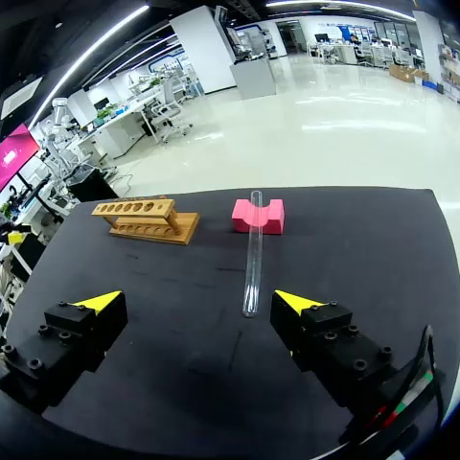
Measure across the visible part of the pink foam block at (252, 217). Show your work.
Actual size ≈ 8.2 cm
Opposite edges: (232, 217), (284, 217)
Size in the image = 284 − 232 = 52 px
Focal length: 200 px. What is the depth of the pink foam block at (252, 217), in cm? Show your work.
Distance = focal length × actual size ÷ size in the image = 200 × 8.2 ÷ 52 = 31.5 cm
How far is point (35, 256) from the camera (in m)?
1.470
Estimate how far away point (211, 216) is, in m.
0.398
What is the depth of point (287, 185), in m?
1.496
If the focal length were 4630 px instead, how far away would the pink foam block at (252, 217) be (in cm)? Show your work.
Distance = focal length × actual size ÷ size in the image = 4630 × 8.2 ÷ 52 = 730.1 cm
